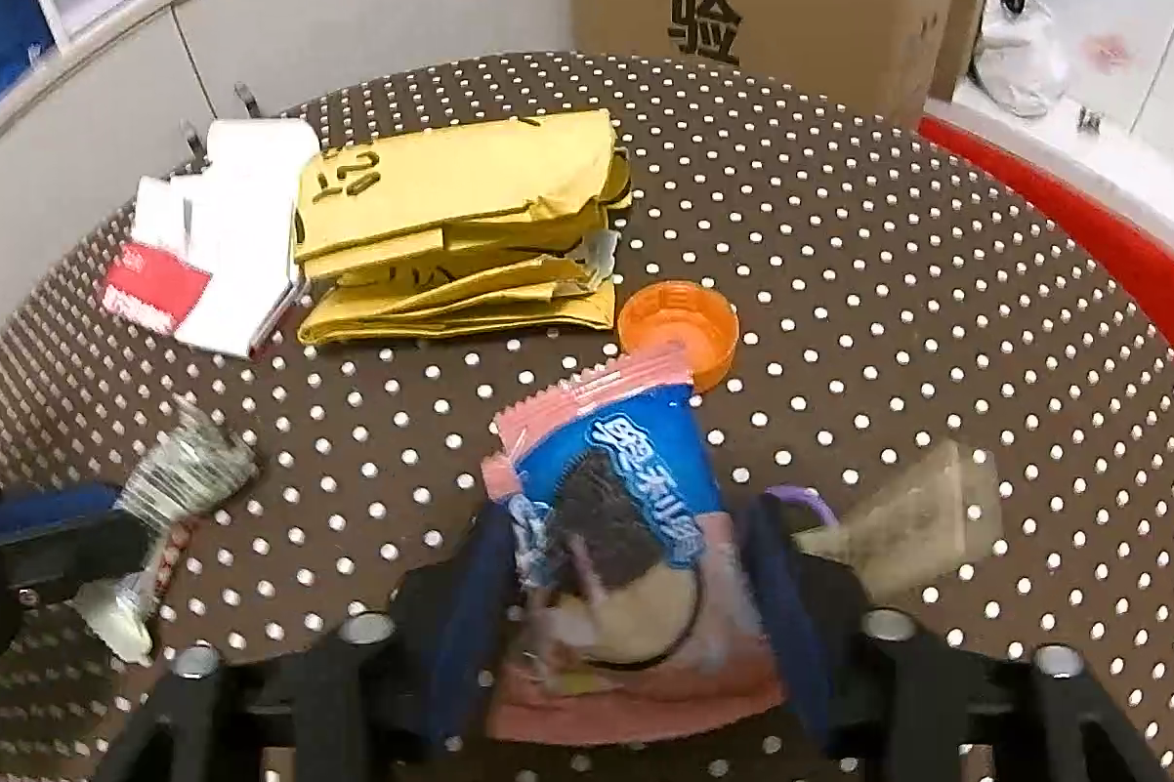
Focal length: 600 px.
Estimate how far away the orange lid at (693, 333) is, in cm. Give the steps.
Physical span ~ 3.0 cm
Edges: (630, 297), (732, 356)
Apparent span = sqrt((732 - 630)**2 + (356 - 297)**2) = 118 px
Distance = focal length * physical span / apparent span = 600 * 3.0 / 118 = 15.3 cm
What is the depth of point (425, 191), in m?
0.14
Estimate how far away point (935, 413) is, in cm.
14.2
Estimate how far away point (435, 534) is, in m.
0.13
